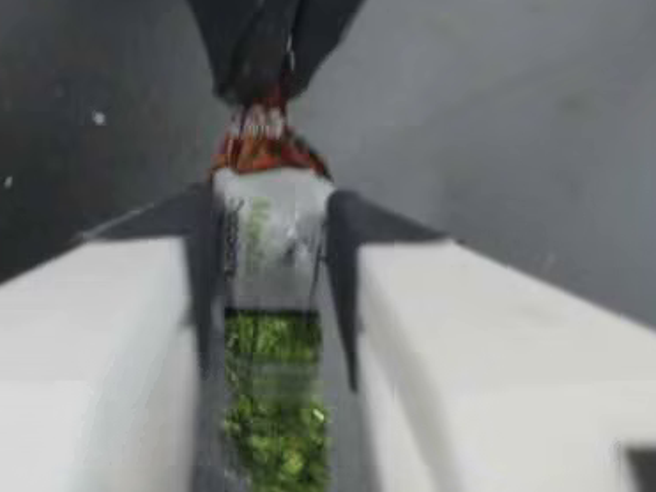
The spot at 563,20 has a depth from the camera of 20.0 inches.
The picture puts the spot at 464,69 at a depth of 18.4 inches.
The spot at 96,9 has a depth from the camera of 16.1 inches.
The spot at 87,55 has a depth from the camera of 15.7 inches.
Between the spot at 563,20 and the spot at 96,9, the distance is 8.4 inches.
